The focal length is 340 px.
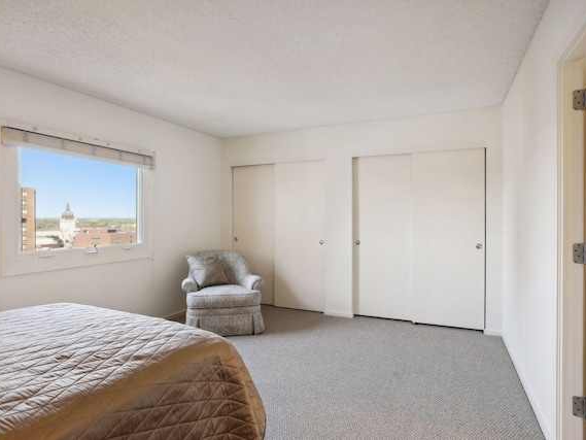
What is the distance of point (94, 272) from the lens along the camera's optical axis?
10.9 feet

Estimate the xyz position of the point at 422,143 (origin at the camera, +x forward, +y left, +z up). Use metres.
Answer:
(3.96, -1.48, 0.87)

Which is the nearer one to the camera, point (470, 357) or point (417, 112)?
point (470, 357)

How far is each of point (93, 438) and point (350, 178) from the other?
12.0 ft

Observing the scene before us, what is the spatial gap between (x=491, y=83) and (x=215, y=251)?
137 inches

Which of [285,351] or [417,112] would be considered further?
[417,112]

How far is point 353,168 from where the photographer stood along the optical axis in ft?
14.2

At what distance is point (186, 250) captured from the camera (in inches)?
175

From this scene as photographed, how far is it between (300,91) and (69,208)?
241cm

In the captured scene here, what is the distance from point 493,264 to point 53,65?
4.41m

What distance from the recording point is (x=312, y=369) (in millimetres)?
2793

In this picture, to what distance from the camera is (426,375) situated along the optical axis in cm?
269

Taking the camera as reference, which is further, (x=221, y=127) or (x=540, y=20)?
(x=221, y=127)

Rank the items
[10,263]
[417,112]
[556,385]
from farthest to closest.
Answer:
[417,112]
[10,263]
[556,385]

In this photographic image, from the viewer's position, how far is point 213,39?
2228 millimetres

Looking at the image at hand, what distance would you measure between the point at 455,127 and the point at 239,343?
325cm

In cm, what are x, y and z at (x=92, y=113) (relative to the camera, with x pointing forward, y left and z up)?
(327, 193, 102)

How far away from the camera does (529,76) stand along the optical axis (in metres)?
2.35

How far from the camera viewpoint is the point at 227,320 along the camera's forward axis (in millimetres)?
3592

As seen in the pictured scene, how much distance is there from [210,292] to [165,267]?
820 mm

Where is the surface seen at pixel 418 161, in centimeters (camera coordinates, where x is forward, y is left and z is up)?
(400, -145, 68)

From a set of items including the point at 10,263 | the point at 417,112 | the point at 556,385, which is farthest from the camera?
the point at 417,112

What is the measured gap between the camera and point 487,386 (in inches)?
99.0
